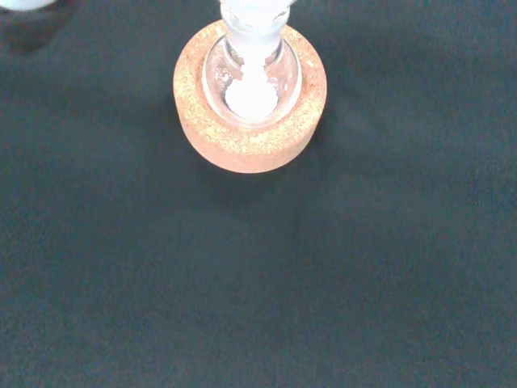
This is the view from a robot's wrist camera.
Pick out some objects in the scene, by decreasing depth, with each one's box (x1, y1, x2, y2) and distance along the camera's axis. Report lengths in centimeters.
- cork ring stand: [173, 20, 327, 173]; 24.5 cm
- clear glass flask: [202, 0, 302, 129]; 23.3 cm

